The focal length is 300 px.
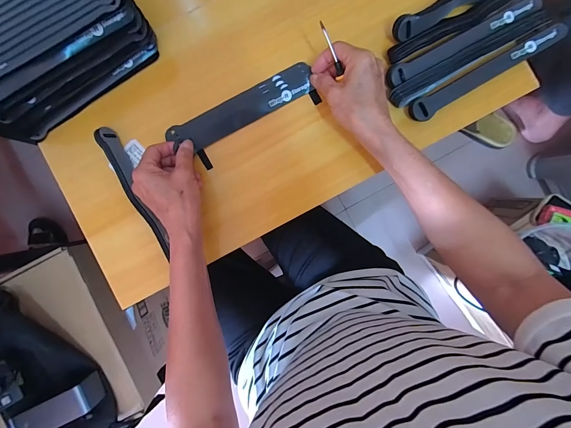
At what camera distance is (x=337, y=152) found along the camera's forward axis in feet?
1.215

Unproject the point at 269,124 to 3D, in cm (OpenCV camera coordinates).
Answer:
(-2.1, -11.4, 36.9)

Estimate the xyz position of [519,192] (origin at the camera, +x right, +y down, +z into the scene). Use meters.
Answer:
(0.682, -0.067, 0.906)

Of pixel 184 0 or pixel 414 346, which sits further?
pixel 184 0

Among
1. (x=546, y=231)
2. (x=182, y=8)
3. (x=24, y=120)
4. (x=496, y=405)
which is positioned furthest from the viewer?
(x=546, y=231)

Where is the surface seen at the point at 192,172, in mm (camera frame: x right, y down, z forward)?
(-106, -47, 326)

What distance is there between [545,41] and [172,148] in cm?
46.2

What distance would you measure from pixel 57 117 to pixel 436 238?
47.9 centimetres

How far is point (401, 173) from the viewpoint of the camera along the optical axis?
0.317 meters

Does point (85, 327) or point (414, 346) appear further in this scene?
point (85, 327)

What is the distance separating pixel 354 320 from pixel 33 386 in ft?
1.789

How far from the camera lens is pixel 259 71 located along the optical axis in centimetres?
36.9

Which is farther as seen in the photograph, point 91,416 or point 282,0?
point 91,416

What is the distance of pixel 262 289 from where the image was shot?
0.568 metres

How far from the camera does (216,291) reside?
0.509m

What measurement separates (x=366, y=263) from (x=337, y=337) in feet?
0.657

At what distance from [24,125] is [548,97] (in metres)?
1.043

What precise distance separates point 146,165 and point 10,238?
990 millimetres

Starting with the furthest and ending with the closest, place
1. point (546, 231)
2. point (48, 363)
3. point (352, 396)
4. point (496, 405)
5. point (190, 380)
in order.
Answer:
point (546, 231) > point (48, 363) > point (190, 380) > point (352, 396) > point (496, 405)

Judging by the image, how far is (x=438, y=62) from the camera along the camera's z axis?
1.160 feet

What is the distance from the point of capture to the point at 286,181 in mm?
373

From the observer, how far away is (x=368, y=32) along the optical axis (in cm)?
37.1

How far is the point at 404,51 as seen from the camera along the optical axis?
353mm
